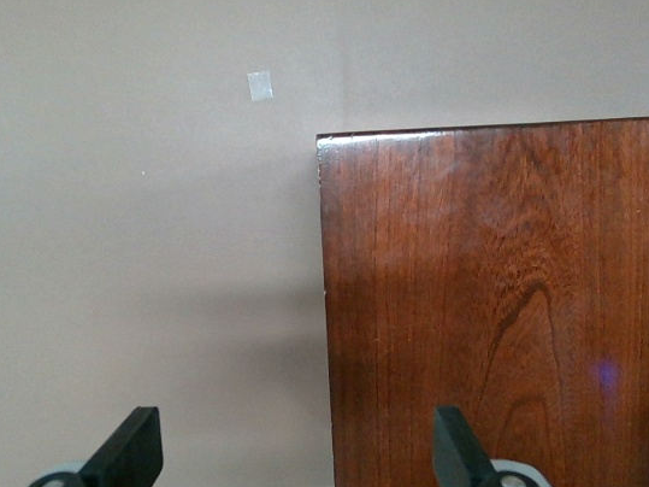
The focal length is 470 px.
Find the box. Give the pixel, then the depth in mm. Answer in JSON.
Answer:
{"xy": [497, 330], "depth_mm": 346}

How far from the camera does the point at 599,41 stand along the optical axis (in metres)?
0.53

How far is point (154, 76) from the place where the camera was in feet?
1.71

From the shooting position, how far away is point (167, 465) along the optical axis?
585mm

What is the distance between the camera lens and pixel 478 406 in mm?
353

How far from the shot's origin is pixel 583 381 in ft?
1.16

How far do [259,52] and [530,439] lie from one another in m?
0.46

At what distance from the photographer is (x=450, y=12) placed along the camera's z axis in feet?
1.71

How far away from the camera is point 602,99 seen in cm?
53.5

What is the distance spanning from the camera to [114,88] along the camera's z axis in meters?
0.52

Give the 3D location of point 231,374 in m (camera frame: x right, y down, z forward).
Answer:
(-0.115, 0.162, 0.570)

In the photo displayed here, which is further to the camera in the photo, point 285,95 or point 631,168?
point 285,95

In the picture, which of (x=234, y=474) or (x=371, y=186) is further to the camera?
(x=234, y=474)

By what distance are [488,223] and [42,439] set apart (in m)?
0.60

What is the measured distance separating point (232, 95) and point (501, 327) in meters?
0.37

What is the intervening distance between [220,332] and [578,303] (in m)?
0.39

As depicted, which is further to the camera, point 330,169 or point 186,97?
point 186,97

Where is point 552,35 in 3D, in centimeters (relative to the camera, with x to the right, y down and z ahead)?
(24.9, -22.7, 52.5)
